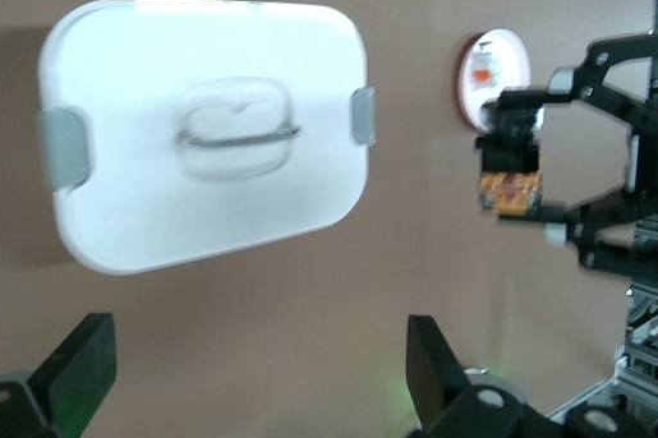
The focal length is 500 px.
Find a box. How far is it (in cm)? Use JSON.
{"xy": [136, 188], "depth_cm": 43.2}
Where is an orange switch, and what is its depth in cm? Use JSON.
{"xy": [511, 190], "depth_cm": 27.4}
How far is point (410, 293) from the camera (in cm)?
85.4
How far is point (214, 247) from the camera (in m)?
0.481
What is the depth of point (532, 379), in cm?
109.7
